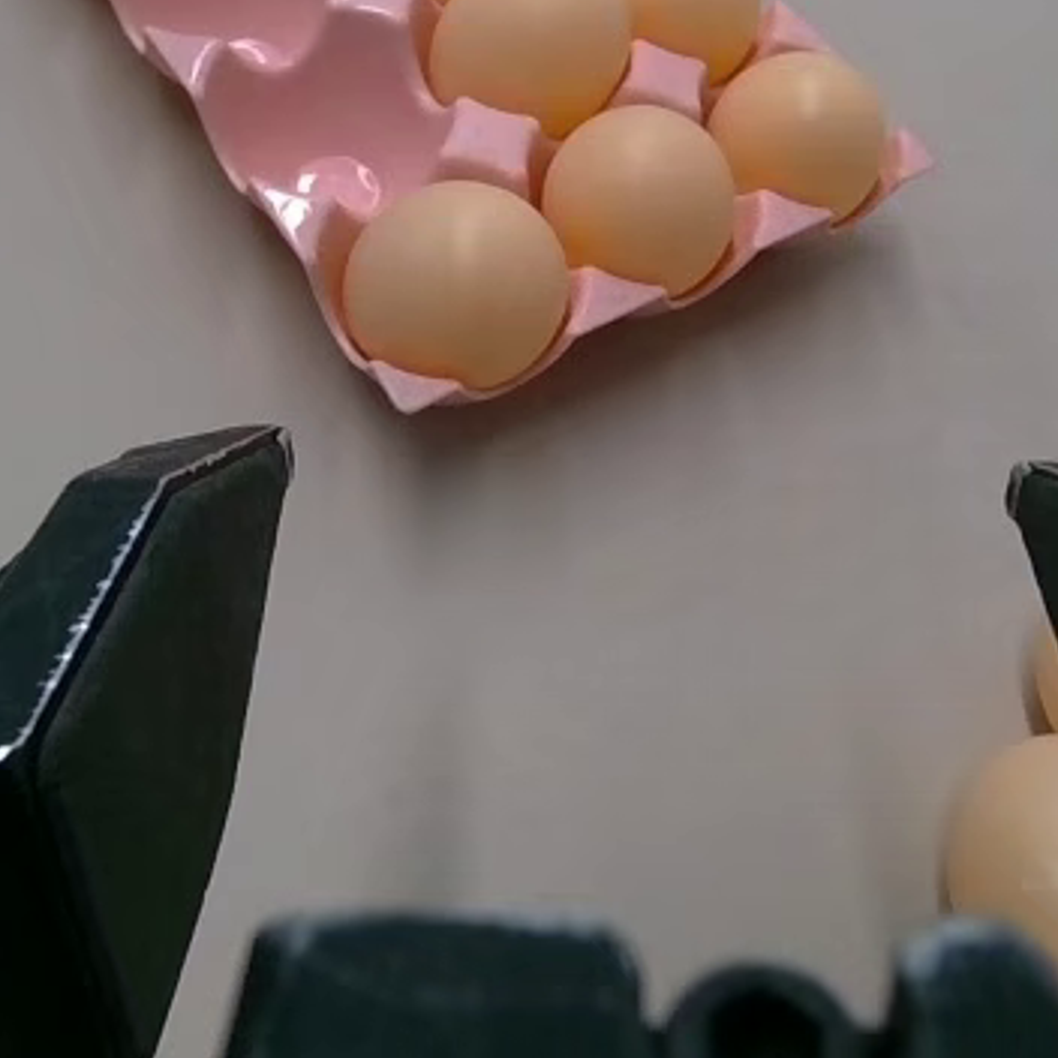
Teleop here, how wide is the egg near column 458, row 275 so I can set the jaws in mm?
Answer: 40
